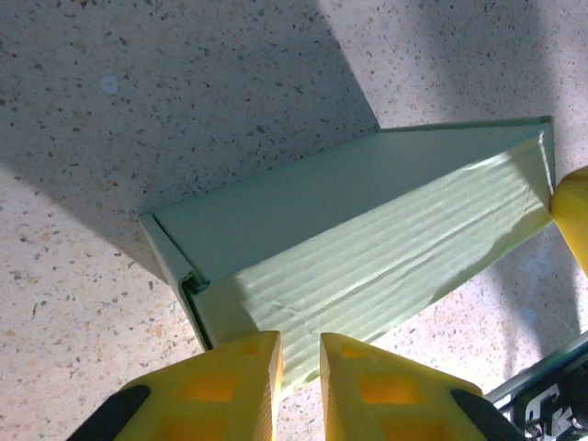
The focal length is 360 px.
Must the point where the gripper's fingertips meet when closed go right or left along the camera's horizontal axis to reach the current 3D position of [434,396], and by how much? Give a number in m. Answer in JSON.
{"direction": "right", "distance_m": 0.022}

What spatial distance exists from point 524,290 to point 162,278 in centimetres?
31.7

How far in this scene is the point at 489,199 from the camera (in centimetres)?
12.5

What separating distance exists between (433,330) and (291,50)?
0.736 ft

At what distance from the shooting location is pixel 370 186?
12.4 cm

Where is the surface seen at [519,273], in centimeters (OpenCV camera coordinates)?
(20.3, 4.8, 31.8)

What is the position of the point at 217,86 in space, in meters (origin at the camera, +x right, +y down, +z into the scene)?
(-0.038, -0.066, 0.177)

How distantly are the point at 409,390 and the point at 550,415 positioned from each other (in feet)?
1.381

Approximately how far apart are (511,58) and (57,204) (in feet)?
1.041

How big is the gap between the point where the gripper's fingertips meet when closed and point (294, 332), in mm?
6

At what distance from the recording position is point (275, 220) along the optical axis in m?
0.116

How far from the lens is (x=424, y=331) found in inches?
10.71

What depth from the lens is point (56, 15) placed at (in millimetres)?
144

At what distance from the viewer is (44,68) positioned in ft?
0.474

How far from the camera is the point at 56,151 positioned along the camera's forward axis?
0.150m

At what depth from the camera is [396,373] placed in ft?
0.225

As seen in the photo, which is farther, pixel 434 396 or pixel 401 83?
pixel 401 83

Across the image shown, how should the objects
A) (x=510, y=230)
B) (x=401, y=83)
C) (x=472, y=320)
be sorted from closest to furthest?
(x=510, y=230) → (x=401, y=83) → (x=472, y=320)

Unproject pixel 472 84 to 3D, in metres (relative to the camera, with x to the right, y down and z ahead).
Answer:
(0.129, -0.098, 0.257)

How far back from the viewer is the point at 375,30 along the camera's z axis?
0.700 feet

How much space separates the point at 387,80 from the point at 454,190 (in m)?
0.131

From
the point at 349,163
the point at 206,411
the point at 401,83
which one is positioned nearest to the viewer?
the point at 206,411

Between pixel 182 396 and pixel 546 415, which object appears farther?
pixel 546 415

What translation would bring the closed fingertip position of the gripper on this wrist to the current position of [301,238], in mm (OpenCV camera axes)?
(1, -29, 3)

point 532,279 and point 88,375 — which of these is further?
point 532,279

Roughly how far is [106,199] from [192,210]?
43 mm

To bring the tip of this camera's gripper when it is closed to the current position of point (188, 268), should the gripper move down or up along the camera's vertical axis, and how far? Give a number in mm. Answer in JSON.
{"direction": "up", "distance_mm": 22}
